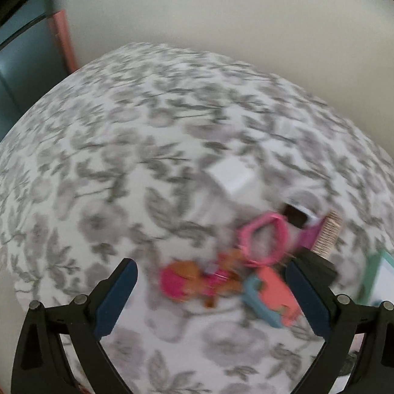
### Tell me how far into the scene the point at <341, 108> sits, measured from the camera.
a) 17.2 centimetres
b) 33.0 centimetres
b)

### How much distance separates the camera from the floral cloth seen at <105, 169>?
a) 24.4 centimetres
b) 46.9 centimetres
a)

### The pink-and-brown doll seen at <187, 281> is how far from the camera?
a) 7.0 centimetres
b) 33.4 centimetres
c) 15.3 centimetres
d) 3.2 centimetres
c)

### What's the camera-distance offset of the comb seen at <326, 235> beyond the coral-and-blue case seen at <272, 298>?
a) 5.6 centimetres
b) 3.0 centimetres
b)

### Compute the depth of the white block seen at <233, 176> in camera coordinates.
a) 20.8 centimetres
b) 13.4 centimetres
a)

